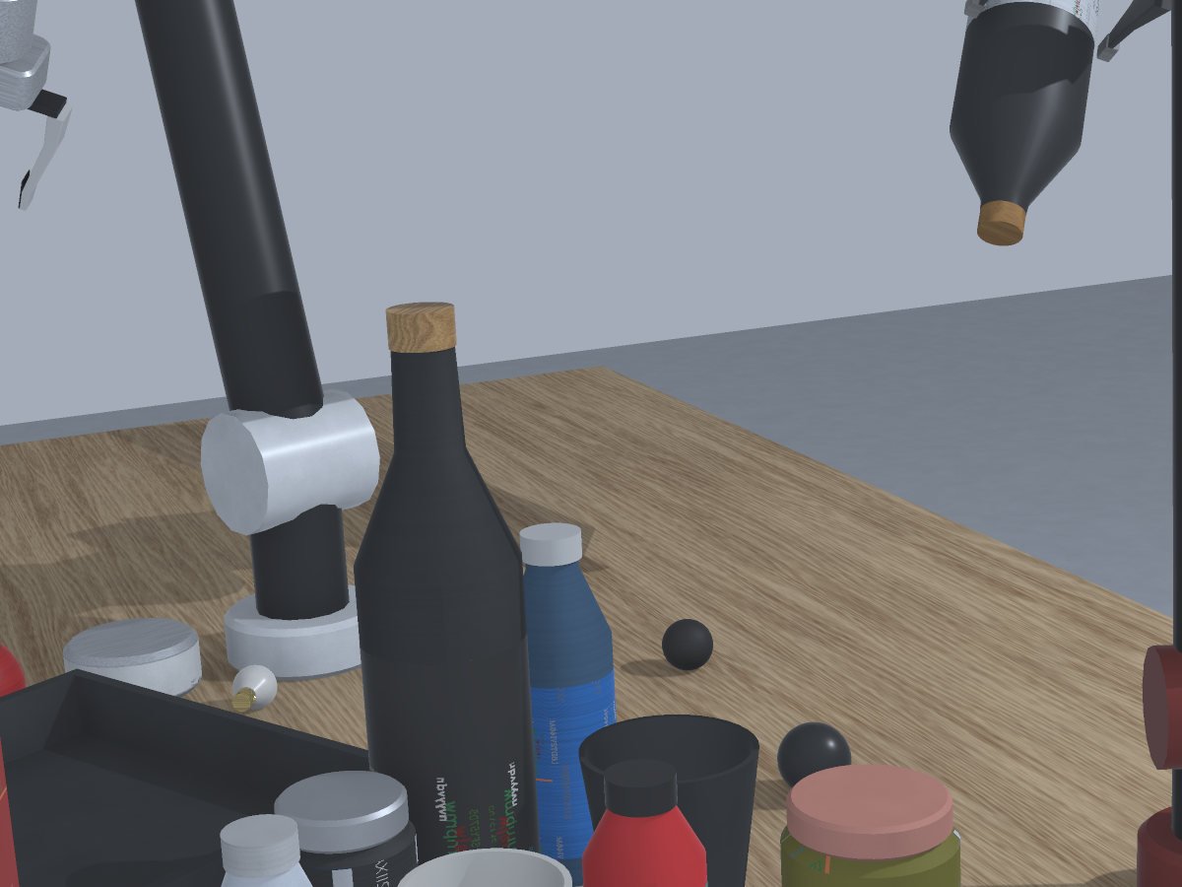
1. Estimate how far from the lens the bottle near column 444, row 616 is. Roughly is fine.
Approximately 0.89 m.
2. The jar near column 352, row 829 is how far from the point at column 912, row 783? Roughly is fine.
Approximately 0.24 m.
3. which one closer to camera, the ball near column 688, row 645 or the jar near column 352, row 829?
The jar.
4. Judging by depth only, is the point at column 1109, row 644 nearer to the viewer than the point at column 912, row 783? Answer yes or no.
No.
5. how far is it the point at column 959, row 813 to the ball near column 688, row 645
Roughly is fine.
Approximately 0.26 m.
